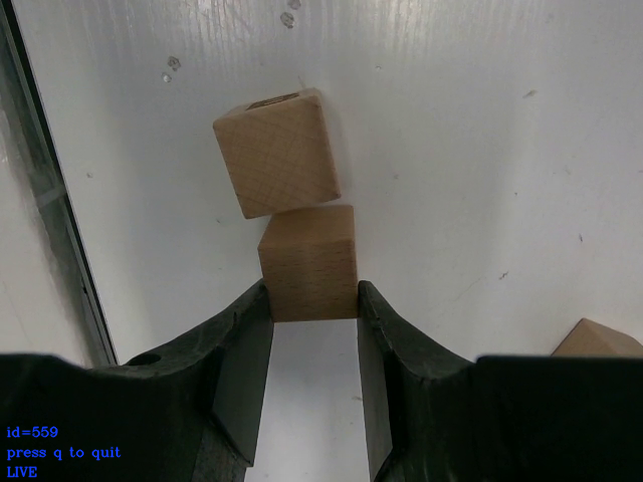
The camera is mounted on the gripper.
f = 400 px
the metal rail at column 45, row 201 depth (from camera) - 0.14 m
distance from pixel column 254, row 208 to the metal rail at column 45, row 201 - 0.08 m
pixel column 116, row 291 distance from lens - 0.16 m
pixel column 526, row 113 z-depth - 0.14 m
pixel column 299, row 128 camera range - 0.11 m
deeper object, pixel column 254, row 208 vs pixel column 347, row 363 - Pixel column 347, row 363
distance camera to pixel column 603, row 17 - 0.12 m
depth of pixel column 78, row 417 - 0.04 m
